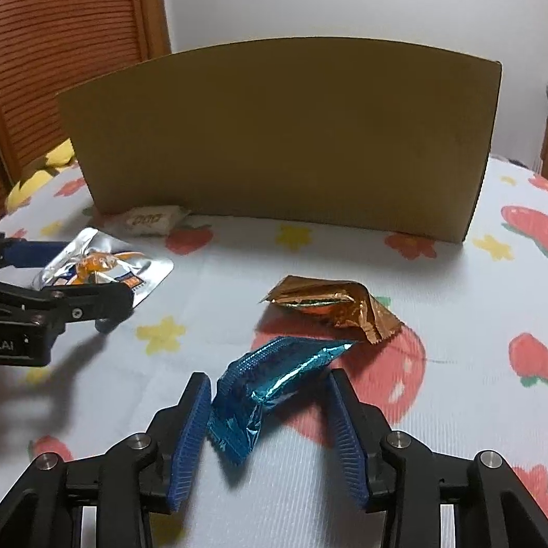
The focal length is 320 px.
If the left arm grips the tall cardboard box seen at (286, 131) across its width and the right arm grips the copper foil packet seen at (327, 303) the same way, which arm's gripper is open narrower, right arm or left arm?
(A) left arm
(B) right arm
B
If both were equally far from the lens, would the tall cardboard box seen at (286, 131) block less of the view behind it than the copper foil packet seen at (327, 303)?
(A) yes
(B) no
B
